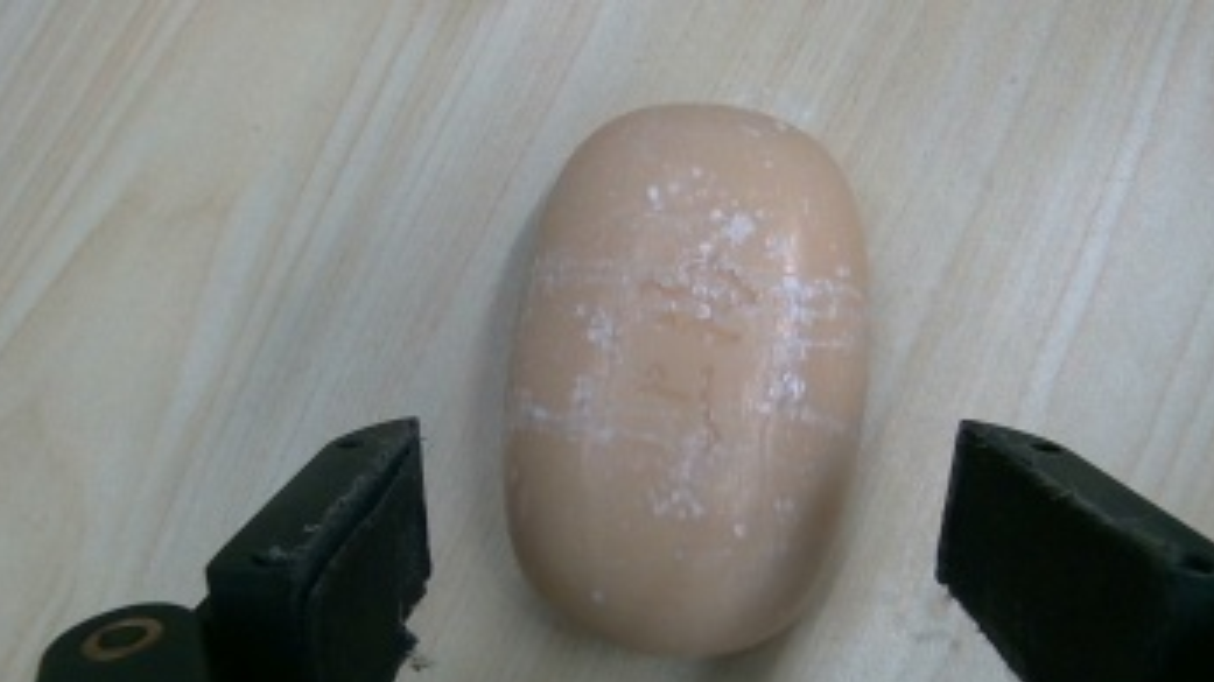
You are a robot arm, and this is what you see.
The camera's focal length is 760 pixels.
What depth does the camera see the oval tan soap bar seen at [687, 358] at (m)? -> Depth: 0.116 metres.
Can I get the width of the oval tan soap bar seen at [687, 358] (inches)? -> Somewhere near 2.2 inches.
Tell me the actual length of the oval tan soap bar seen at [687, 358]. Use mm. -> That's around 90 millimetres.
